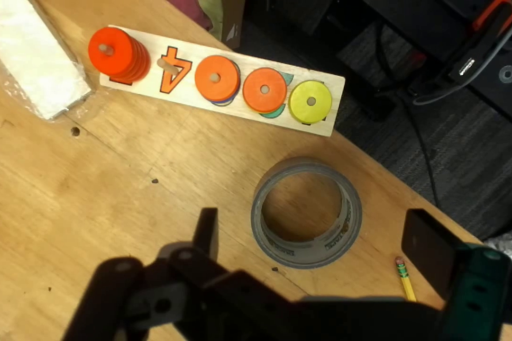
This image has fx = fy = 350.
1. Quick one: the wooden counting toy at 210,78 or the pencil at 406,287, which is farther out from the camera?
The pencil is further.
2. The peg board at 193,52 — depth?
I'd estimate 30.7 cm.
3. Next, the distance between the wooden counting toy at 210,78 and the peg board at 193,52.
My estimate is 4.2 cm.
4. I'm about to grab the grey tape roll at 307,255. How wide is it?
9.2 cm wide.
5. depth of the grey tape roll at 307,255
Depth: 30.6 cm.
